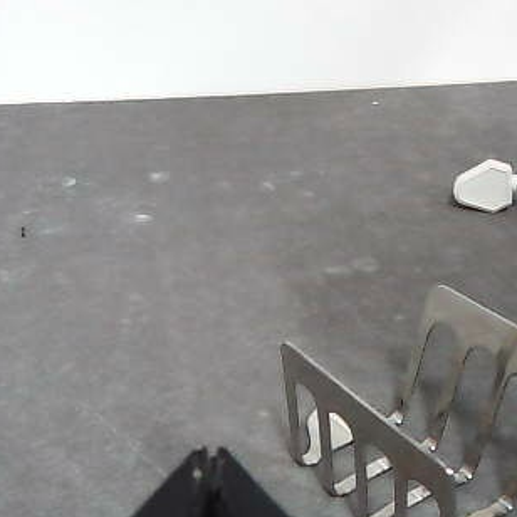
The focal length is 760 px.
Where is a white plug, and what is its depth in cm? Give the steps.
Pixel: (485, 183)
Edges: (454, 186), (514, 186)
Size in the image = 514 - 454 = 60 px
Real size ≈ 3.8 cm
Distance = focal length * real size / size in the image = 760 * 3.8 / 60 = 48.1 cm
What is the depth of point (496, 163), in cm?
50.5
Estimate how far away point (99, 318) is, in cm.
39.6
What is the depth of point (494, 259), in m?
0.45
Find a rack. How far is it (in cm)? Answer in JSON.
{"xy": [449, 440], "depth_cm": 31.7}
